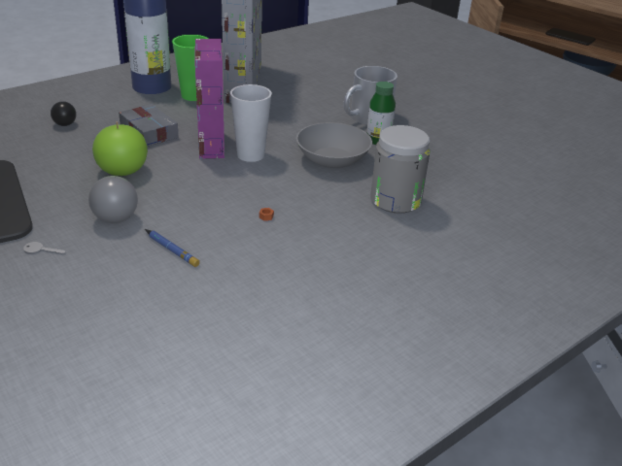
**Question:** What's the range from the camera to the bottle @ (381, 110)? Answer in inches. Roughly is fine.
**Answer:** 47

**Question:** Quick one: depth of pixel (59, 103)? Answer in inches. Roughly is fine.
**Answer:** 48

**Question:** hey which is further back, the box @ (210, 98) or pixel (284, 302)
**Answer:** box @ (210, 98)

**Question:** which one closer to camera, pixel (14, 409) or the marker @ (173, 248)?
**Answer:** pixel (14, 409)

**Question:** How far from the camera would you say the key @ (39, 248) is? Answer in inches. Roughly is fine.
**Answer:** 37

